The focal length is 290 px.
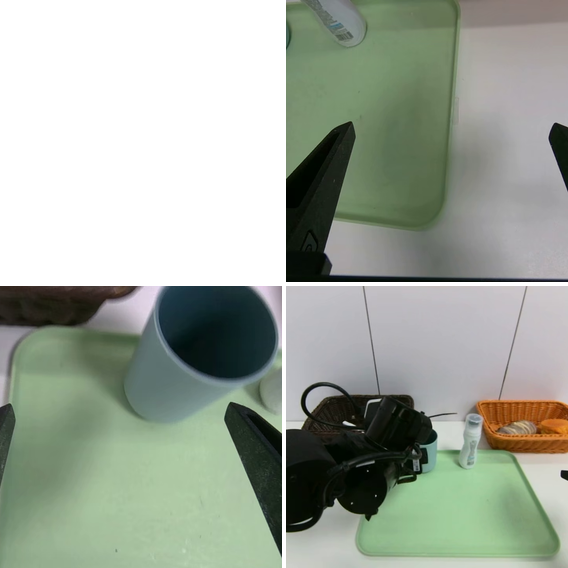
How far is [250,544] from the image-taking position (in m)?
0.246

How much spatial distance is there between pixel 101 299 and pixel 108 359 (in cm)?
8.8

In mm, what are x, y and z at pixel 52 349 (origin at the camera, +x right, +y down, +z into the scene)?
(-78, -68, 241)

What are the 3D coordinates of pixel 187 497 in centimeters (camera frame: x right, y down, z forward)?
(3.7, 5.8, 24.3)

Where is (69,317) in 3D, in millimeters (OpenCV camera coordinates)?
(-58, -88, 222)

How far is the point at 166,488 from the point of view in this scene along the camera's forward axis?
0.788 ft

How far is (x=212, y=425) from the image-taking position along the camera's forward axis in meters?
0.266

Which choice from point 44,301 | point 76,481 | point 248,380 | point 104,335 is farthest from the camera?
point 104,335

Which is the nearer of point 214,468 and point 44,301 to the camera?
point 44,301

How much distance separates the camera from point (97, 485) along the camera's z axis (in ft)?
0.741

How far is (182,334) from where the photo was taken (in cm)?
22.6

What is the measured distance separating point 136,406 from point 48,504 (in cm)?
10.3

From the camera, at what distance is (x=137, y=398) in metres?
0.219

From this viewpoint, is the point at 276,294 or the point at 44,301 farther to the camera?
the point at 276,294

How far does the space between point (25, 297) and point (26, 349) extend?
0.065 meters

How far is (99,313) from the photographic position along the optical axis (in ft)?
0.867

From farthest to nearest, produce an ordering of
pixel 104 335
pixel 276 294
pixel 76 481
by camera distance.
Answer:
pixel 276 294, pixel 104 335, pixel 76 481

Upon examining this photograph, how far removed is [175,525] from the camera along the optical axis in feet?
0.767

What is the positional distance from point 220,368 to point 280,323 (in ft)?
0.504

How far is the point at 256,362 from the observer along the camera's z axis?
172 millimetres

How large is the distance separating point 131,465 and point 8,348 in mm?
149

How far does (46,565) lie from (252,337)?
0.206m

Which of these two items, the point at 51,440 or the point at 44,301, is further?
the point at 51,440
